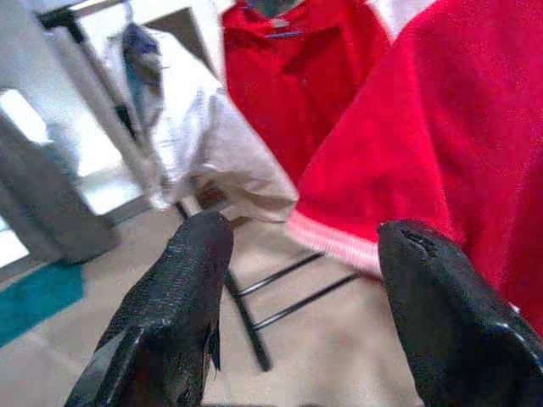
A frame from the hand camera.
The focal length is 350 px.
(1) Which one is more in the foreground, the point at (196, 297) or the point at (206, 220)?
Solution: The point at (196, 297)
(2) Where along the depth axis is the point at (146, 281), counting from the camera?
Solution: 2.6 in
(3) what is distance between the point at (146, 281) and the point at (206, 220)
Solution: 1.0 in
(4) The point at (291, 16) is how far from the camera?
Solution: 25.9 in
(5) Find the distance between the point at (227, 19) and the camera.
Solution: 26.6 in
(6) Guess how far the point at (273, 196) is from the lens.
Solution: 28.9 in
